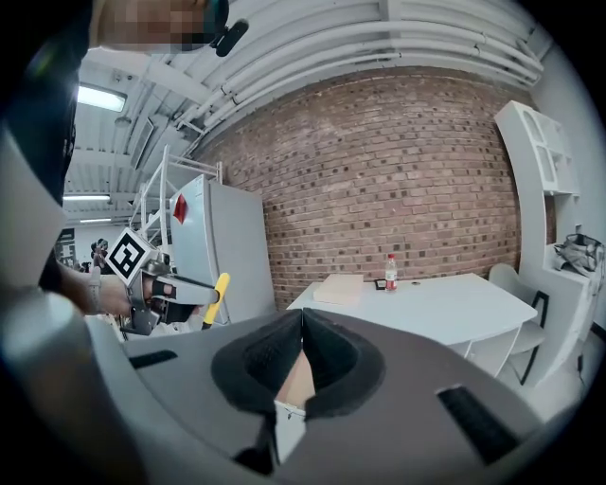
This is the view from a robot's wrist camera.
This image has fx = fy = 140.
3D dist the spot at pixel (298, 279) to the spot at pixel (359, 252): 54.2cm
the spot at pixel (187, 165) distance to camera: 111.2cm
shallower of the spot at pixel (359, 252) and the spot at pixel (298, 279): the spot at pixel (359, 252)
